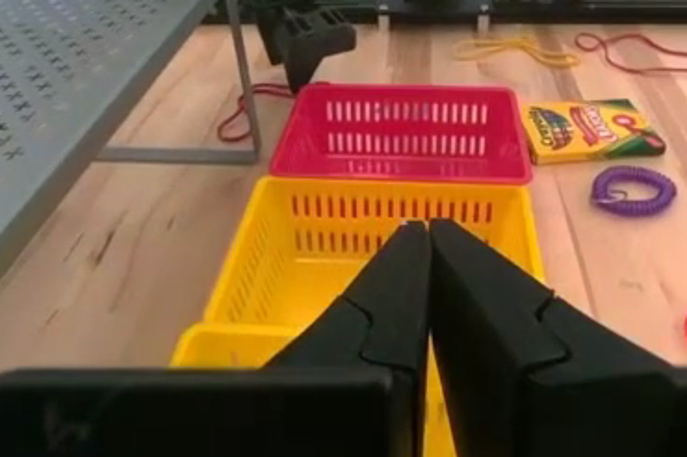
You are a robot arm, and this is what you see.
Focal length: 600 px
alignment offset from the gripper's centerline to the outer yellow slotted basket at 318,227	Left: 4.6 centimetres and down: 11.6 centimetres
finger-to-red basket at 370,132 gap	34.2 centimetres
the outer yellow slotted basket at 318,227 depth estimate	36.0 centimetres
